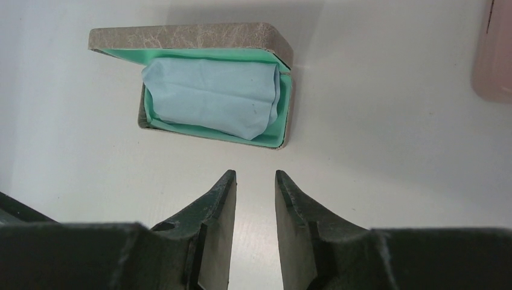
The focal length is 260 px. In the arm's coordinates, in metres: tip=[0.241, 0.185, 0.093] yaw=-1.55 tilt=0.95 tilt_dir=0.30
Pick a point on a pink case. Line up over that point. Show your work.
Pink case: pixel (493, 63)
Going straight down, the gripper lands at: (291, 164)
Gap right in the image ~ 0.136 m
Gap up in the image ~ 0.069 m
Image right, in the arm's axes = (cos(yaw), sin(yaw)) = (cos(-1.55), sin(-1.55)) = (0.021, -1.000)
Image up, in the arm's axes = (-sin(yaw), cos(yaw)) = (1.000, 0.021)
Move = gap right * image right + gap up * image up = 0.136 * (0.021, -1.000) + 0.069 * (1.000, 0.021) = (0.072, -0.135) m
Goal = tip + move = (0.241, 0.185) + (0.072, -0.135) = (0.313, 0.050) m
Distance to move = sqrt(0.072**2 + (-0.135)**2) = 0.153 m
Lined up before moving (within 0.02 m)? 0.153 >= 0.02, so no
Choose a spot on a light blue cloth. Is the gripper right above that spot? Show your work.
Light blue cloth: pixel (215, 95)
Going straight down, the gripper lands at: (291, 164)
Gap right in the image ~ -0.074 m
Gap up in the image ~ 0.066 m
Image right, in the arm's axes = (cos(yaw), sin(yaw)) = (cos(-1.55), sin(-1.55)) = (0.021, -1.000)
Image up, in the arm's axes = (-sin(yaw), cos(yaw)) = (1.000, 0.021)
Move = gap right * image right + gap up * image up = -0.074 * (0.021, -1.000) + 0.066 * (1.000, 0.021) = (0.064, 0.075) m
Goal = tip + move = (0.241, 0.185) + (0.064, 0.075) = (0.305, 0.260) m
Distance to move = sqrt(0.064**2 + 0.075**2) = 0.099 m
Lined up (within 0.02 m)? 0.099 >= 0.02, so no
